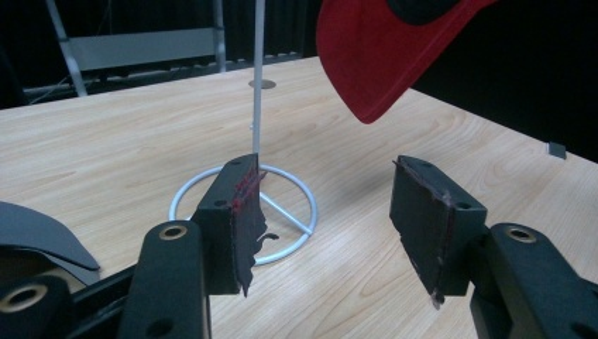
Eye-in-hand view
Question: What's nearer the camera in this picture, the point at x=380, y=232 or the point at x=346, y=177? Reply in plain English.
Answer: Between the point at x=380, y=232 and the point at x=346, y=177, the one more in the foreground is the point at x=380, y=232.

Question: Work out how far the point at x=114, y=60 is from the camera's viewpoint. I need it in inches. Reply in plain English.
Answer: The z-distance from the camera to the point at x=114, y=60 is 60 in.

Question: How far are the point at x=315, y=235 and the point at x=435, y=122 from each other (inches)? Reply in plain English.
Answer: The point at x=315, y=235 and the point at x=435, y=122 are 13 in apart.

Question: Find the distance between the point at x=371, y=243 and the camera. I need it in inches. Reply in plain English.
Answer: The point at x=371, y=243 appears at a camera distance of 11 in.

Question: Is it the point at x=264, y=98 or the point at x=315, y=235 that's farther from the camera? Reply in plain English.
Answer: For the point at x=264, y=98 versus the point at x=315, y=235, the deeper object is the point at x=264, y=98.

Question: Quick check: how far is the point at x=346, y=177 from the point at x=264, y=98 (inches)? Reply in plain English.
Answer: A straight line from the point at x=346, y=177 to the point at x=264, y=98 would be 9 in long.

